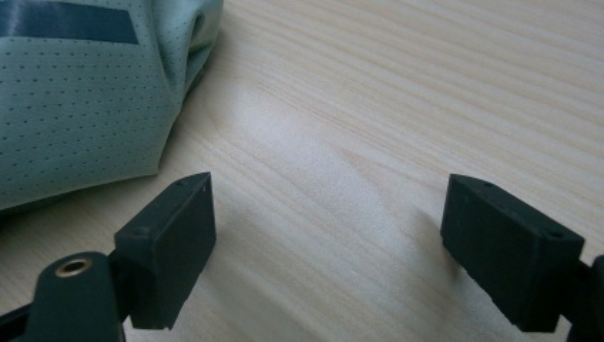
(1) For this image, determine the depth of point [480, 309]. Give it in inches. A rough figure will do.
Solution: 4 in
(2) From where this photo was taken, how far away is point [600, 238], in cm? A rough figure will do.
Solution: 10 cm
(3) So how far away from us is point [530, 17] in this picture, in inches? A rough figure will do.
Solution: 6 in
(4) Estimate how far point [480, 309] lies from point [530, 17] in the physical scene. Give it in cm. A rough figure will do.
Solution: 15 cm
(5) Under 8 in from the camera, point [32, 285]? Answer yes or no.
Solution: Yes
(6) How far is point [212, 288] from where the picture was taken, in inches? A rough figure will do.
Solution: 4 in
